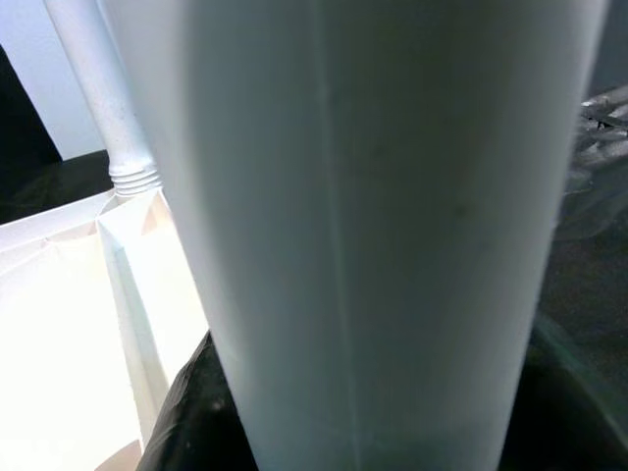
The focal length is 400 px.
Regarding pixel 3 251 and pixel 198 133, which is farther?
pixel 3 251

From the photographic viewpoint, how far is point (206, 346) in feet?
0.24

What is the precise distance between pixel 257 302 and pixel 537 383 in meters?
0.05

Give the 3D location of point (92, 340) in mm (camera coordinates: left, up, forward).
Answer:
(163, -80, 290)

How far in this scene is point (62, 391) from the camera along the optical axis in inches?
9.96

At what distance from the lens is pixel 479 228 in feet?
0.17

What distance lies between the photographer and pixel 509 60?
0.150 feet

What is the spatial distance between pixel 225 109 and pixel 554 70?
0.04 m

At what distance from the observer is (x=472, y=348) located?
5.9 cm

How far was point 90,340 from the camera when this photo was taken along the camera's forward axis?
11.45 inches

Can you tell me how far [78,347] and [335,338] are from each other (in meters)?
0.29

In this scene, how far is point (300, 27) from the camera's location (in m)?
0.04

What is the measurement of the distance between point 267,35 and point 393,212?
25 mm

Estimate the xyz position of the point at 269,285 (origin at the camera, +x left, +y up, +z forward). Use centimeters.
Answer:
(0.6, -0.8, 5.5)

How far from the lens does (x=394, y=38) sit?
0.04 meters

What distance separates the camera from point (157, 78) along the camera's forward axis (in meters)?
0.05

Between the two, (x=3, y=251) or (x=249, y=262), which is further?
(x=3, y=251)

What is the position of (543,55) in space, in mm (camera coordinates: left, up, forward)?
(-27, 21, 48)

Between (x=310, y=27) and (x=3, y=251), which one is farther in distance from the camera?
(x=3, y=251)

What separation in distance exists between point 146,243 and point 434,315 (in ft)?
1.15
